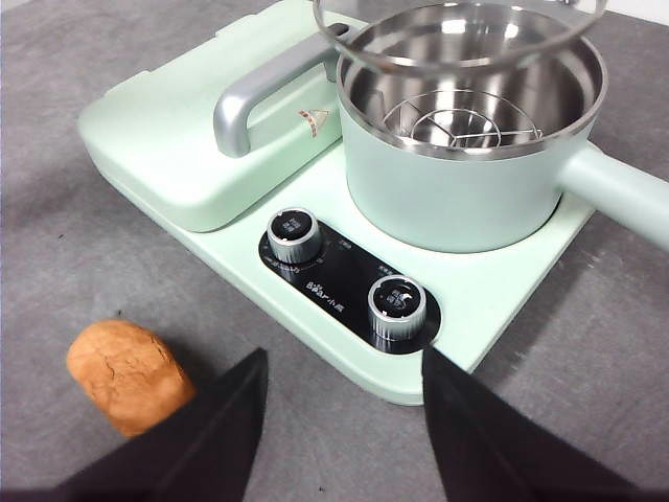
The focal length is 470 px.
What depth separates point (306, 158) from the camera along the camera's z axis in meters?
0.363

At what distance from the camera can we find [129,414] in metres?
0.269

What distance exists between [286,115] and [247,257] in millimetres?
112

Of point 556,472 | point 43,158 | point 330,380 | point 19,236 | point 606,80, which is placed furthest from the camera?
point 43,158

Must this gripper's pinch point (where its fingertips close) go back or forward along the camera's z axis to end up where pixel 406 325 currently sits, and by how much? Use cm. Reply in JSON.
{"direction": "forward", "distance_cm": 13.9}

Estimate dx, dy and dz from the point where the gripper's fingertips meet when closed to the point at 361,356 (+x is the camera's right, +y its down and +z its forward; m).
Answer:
(0.009, 0.031, 0.144)

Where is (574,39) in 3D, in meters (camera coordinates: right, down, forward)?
(0.133, -0.121, 0.273)

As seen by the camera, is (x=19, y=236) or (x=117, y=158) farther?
(x=19, y=236)

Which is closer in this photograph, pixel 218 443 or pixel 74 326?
pixel 218 443

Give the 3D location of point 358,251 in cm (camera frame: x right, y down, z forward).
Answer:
(1.0, 0.1, 31.3)

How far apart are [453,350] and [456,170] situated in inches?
3.94

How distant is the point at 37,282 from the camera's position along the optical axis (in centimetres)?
38.7

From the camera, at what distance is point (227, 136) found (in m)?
0.319

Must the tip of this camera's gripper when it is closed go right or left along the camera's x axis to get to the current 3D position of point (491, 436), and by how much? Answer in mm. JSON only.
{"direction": "right", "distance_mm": 24}

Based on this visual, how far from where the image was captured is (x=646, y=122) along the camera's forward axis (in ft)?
1.497

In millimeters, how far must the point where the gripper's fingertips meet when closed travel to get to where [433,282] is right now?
180

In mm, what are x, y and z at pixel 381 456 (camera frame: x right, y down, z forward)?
(23, 125, 285)

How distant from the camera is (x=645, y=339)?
12.60 inches

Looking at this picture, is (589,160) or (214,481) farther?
(589,160)

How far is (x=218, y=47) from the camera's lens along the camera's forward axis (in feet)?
1.386

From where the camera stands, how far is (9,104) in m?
0.556

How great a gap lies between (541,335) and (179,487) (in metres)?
0.303

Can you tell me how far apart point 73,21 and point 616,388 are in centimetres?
79.3

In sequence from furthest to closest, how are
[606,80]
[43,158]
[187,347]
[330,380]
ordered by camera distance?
[43,158], [187,347], [330,380], [606,80]

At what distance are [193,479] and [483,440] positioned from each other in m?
0.048

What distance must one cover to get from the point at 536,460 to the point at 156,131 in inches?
13.74

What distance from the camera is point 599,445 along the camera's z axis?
281 millimetres
